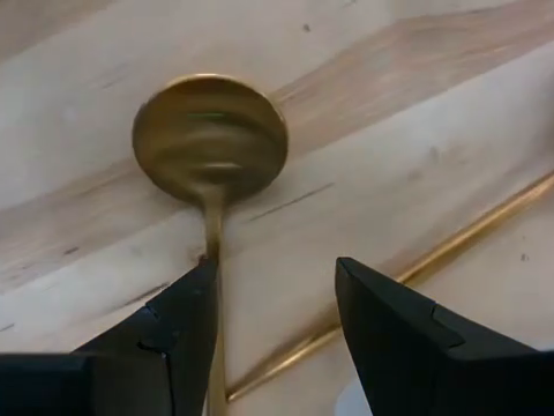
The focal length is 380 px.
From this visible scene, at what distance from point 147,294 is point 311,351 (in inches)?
2.25

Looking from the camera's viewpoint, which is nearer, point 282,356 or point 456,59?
point 456,59

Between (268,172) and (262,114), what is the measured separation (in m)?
0.015

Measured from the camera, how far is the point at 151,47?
0.303ft

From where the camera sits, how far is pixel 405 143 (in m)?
0.108

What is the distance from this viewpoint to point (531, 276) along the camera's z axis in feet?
0.419

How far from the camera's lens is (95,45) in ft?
0.296

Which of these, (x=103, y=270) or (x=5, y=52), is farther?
(x=103, y=270)

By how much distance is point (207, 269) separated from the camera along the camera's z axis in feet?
0.308

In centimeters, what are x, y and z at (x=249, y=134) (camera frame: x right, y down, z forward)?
(-0.7, -1.9, 9.6)

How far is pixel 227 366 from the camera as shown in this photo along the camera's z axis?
0.124 metres

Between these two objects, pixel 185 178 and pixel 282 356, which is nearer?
pixel 185 178

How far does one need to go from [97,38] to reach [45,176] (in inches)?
1.56

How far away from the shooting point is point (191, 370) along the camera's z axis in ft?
0.228

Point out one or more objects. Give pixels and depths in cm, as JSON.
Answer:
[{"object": "gold spoon", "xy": [210, 138], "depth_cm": 9.4}]

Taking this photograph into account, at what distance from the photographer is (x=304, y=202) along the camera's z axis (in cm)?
11.0

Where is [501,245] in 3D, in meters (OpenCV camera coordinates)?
(0.070, 0.012, 0.123)

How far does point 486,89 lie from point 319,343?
90 millimetres
